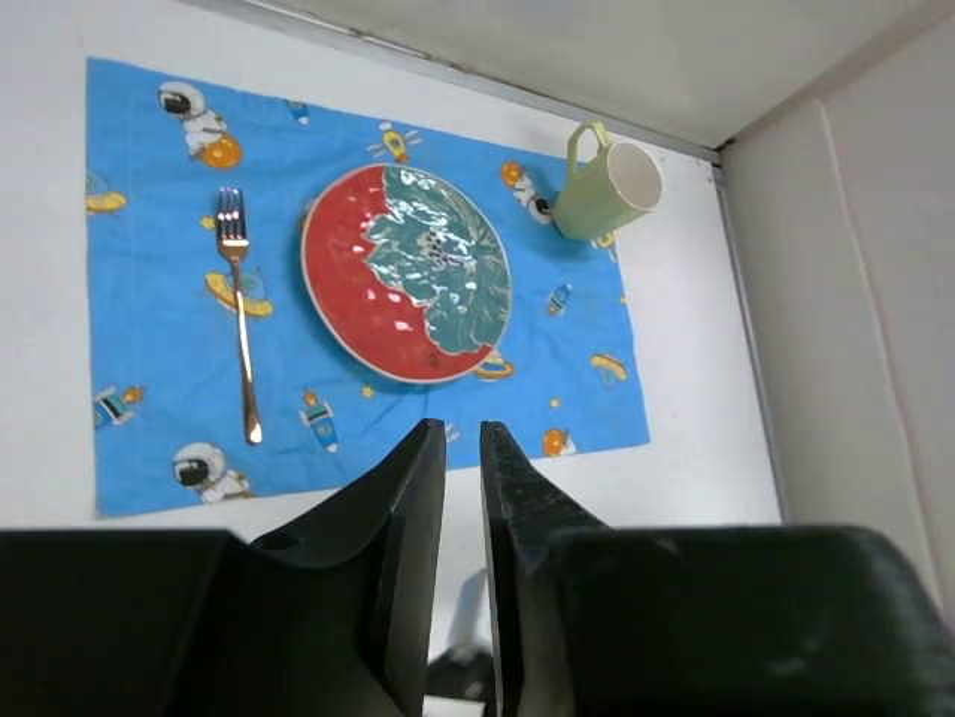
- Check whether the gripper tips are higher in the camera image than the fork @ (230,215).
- No.
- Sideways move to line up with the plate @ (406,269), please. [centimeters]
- 6.5 centimeters left.
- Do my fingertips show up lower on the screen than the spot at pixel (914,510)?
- No.
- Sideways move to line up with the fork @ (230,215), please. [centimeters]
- 20.5 centimeters left.
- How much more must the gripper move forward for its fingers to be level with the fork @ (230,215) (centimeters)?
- 32.7 centimeters.
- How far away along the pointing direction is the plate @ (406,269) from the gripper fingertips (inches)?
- 13.6 inches.
